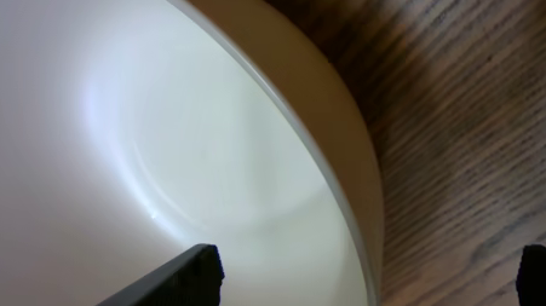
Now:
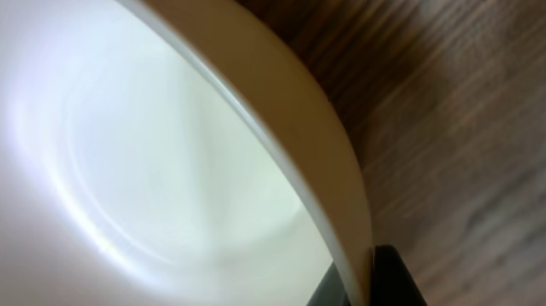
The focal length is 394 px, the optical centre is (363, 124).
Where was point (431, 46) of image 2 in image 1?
[441, 99]
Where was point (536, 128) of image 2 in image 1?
[537, 176]
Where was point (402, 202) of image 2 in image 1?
[411, 234]
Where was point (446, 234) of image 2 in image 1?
[451, 265]
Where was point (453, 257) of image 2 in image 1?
[457, 286]
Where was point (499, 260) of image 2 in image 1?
[500, 291]
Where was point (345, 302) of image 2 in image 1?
on the gripper
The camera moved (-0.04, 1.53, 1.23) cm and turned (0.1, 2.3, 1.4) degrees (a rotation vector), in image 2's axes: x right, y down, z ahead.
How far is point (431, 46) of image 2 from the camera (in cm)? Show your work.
Same point in image 1: (441, 99)
Lens distortion: small
Corrected for the turn = (441, 99) rotated by (-0.1, -2.3, -1.4) degrees = (424, 98)
Shift in y = 98 - 46 = 52 px
Pixels from centre = 98 - 124 = -26 px
Depth = (focal length * move down - pixels from centre * move ahead) / shift = (394 * 1.53 - (-26) * 1.23) / 52 = (602.82 - (-31.98)) / 52 = 634.8 / 52 = 12.2 cm
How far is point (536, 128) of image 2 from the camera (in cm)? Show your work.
Same point in image 1: (537, 176)
Lens distortion: small
Corrected for the turn = (537, 176) rotated by (-0.1, -2.3, -1.4) degrees = (520, 172)
Shift in y = 172 - 128 = 44 px
Pixels from centre = 172 - 124 = 48 px
Depth = (focal length * move down - pixels from centre * move ahead) / shift = (394 * 1.53 - 48 * 1.23) / 44 = (602.82 - 59.04) / 44 = 543.78 / 44 = 12.4 cm
